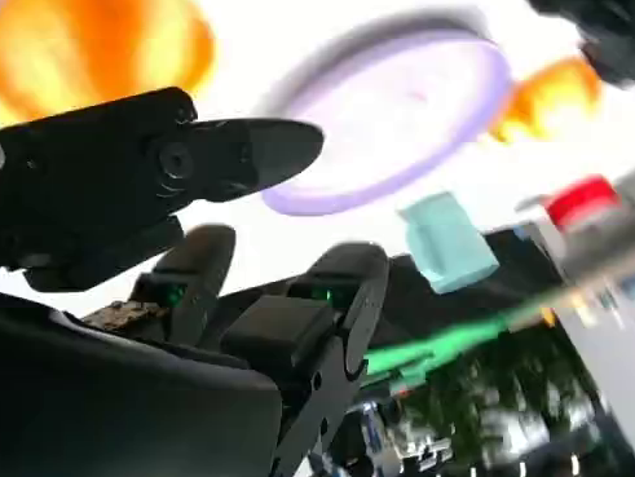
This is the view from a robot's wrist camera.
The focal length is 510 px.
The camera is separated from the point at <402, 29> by 31.5 centimeters.
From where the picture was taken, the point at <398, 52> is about 29.8 centimeters away.
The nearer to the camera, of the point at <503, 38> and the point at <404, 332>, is the point at <503, 38>.
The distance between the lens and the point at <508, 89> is 38.3 centimeters.
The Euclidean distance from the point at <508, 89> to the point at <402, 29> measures 11.3 centimeters.
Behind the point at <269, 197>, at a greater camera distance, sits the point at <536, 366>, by 305.0 centimeters.
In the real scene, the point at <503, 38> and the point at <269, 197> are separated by 20.0 centimeters, point to point.
